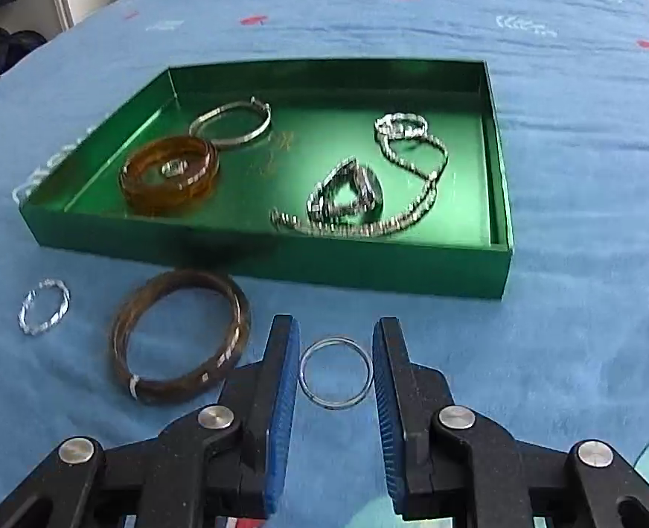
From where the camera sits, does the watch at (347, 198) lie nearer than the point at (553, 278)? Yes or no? No.
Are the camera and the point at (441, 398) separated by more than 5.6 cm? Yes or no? Yes.
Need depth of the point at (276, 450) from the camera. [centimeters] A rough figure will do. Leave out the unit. 8
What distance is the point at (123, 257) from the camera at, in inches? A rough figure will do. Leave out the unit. 10
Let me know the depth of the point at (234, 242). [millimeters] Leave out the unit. 224
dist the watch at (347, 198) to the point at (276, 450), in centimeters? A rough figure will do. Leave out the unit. 21
